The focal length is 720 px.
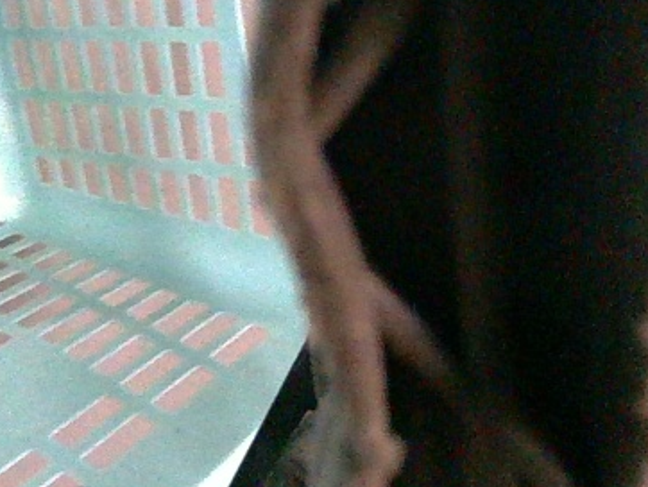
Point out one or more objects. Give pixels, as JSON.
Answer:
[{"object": "handle", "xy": [503, 172]}]

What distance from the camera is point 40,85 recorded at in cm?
29.6

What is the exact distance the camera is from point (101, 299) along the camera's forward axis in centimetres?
29.1

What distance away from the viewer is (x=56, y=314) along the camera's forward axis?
283 mm

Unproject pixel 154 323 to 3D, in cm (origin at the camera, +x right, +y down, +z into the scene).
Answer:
(-6.6, 3.1, 27.8)

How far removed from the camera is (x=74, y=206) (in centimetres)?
31.3

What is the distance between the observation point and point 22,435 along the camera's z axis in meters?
0.232

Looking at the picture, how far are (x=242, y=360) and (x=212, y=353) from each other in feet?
0.041

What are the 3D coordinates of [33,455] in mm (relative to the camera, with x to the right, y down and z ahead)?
(-92, 67, 226)

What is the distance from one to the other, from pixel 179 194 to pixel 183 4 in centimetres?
7.4

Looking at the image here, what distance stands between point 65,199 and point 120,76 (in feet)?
0.232

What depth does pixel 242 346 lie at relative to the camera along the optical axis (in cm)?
26.5

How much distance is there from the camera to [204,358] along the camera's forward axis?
261mm

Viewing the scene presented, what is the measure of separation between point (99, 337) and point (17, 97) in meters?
0.116

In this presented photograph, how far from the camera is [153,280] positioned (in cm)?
29.6
